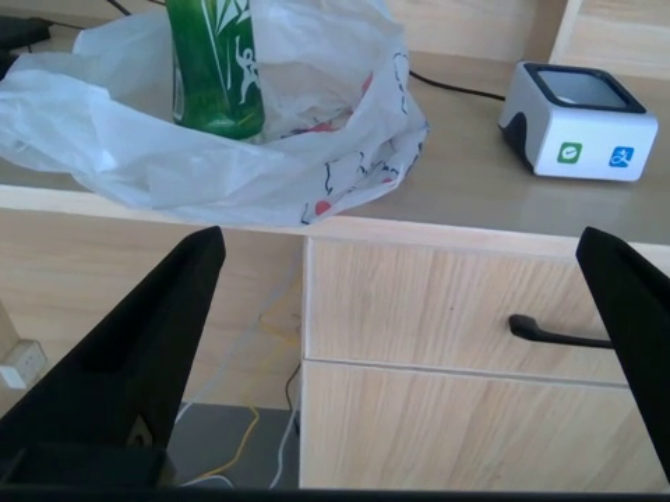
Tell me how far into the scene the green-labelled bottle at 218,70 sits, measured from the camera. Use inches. Approximately 13 inches
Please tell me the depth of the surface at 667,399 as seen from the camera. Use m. Approximately 0.08 meters
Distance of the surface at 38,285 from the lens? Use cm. Approximately 101 centimeters
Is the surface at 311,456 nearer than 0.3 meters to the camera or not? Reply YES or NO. NO
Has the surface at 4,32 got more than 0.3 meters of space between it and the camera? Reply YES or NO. YES
